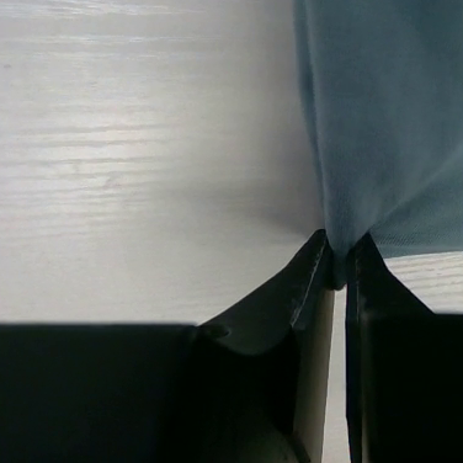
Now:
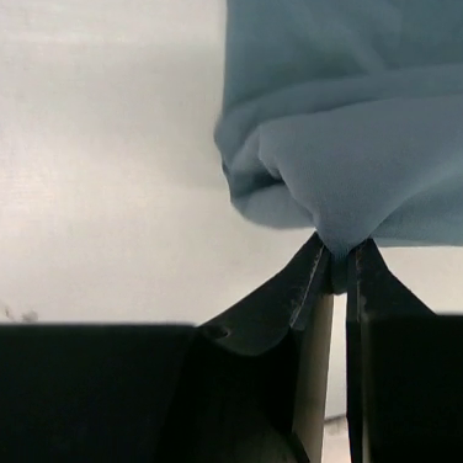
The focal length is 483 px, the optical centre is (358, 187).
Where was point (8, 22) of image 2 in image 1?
out of view
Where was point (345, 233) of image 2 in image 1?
moved
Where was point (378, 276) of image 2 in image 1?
on the gripper
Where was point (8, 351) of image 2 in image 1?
on the gripper
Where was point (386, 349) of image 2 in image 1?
on the gripper
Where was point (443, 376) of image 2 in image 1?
on the gripper
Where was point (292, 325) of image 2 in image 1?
on the gripper
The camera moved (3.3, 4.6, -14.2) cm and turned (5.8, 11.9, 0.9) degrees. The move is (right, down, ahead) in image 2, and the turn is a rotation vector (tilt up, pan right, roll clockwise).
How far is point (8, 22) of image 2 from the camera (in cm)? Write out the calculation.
In image 1: out of view, so can't triangulate
Estimated depth ≈ 21.7 cm
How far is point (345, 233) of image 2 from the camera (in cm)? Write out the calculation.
In image 1: it moved, so can't triangulate
Estimated depth ≈ 14.1 cm
